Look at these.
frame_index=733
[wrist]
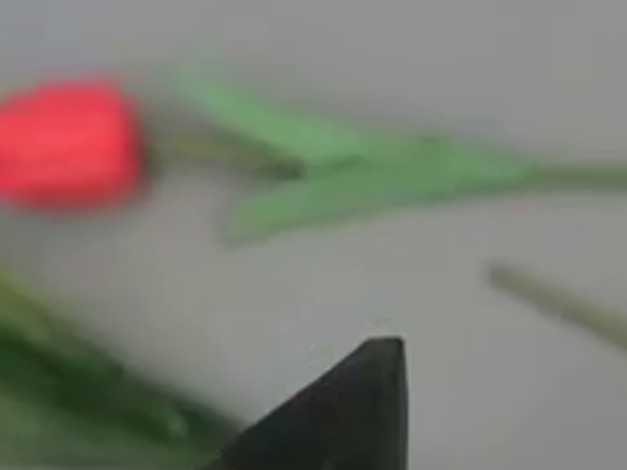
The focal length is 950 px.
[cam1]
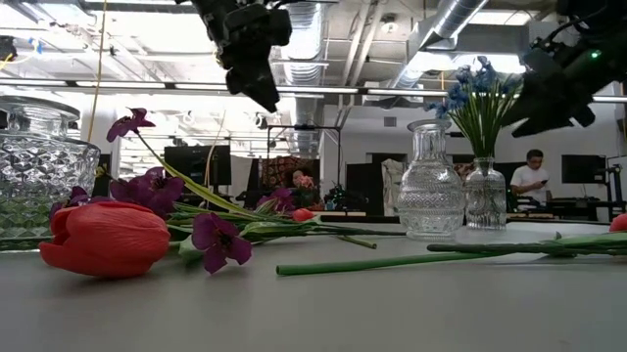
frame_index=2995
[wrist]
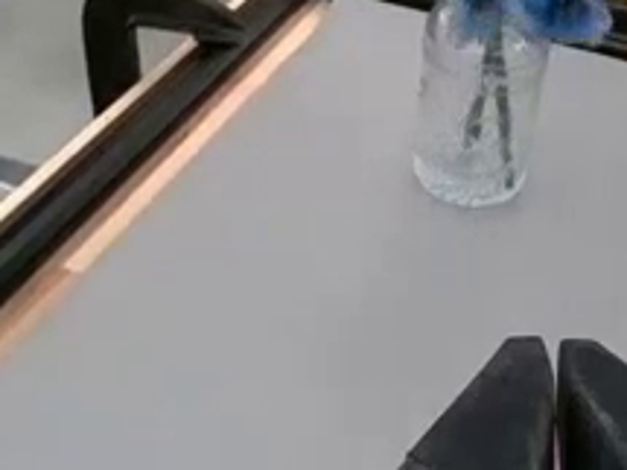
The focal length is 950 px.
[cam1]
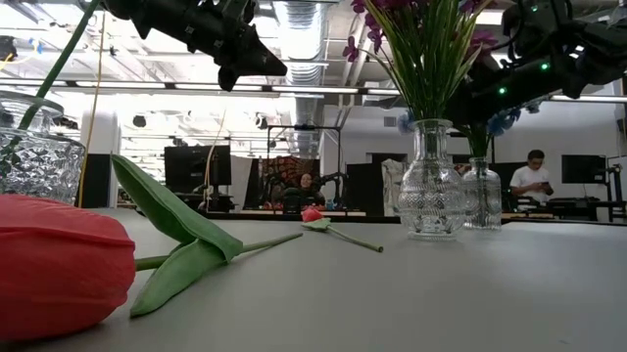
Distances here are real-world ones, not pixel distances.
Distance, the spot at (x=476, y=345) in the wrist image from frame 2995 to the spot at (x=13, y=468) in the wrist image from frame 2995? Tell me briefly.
About 199 mm apart.

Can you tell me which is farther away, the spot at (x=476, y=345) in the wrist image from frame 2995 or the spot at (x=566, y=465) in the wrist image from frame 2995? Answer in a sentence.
The spot at (x=476, y=345) in the wrist image from frame 2995 lies farther out.

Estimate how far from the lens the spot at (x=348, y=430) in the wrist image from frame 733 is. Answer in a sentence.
Its depth is about 81 mm.

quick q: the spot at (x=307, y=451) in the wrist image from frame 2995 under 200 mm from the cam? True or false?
false

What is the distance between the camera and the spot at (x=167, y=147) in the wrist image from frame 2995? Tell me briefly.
Depth: 539 mm.

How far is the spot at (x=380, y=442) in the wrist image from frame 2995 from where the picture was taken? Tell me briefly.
Somewhere near 394 mm.

